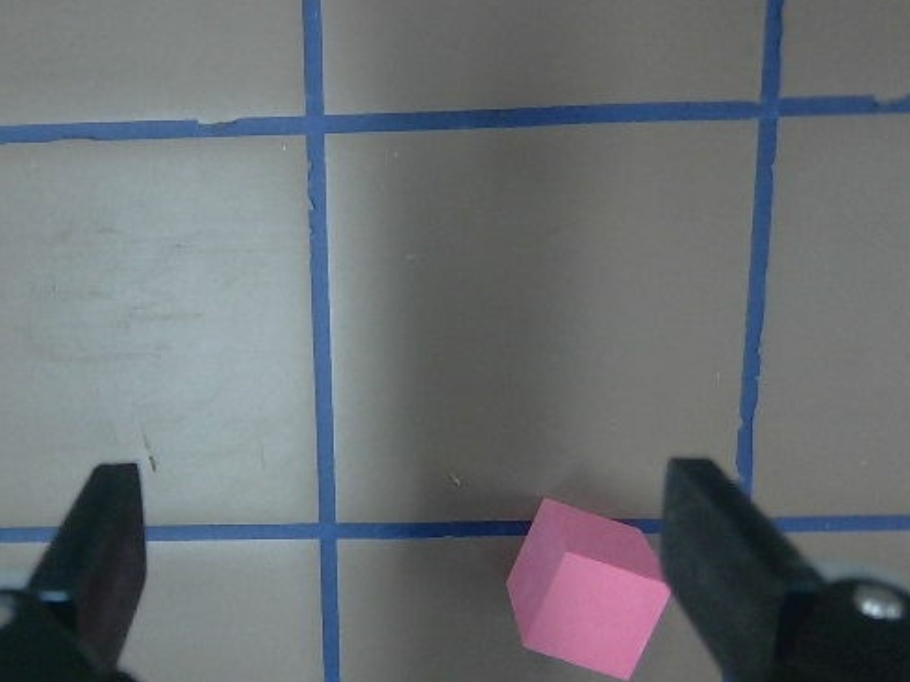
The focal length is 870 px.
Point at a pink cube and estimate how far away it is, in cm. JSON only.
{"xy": [590, 593], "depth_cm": 44.5}
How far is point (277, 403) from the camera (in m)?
0.498
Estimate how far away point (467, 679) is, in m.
0.527
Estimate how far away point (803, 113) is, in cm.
45.5
